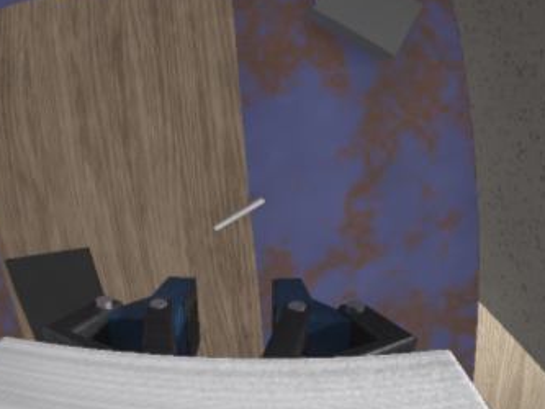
How far does the camera sit from the tile at pixel [54, 285]?
36.2cm
Could you estimate how far the block at pixel [364, 10] is from the camera?
27.1cm
How much distance separates the camera from the spot at [117, 36]?
30.8cm
I need the actual distance from the spot at [475, 4] to the block at pixel [364, 10], not the on-screen one.
63.5cm
How far off is the spot at [473, 46] from the spot at [315, 272]?
69.8cm
Find the distance between the tile at pixel [54, 285] and the spot at [357, 121].
31.8cm
Can you tell how far the spot at [357, 121] is from the camera?
33.6cm
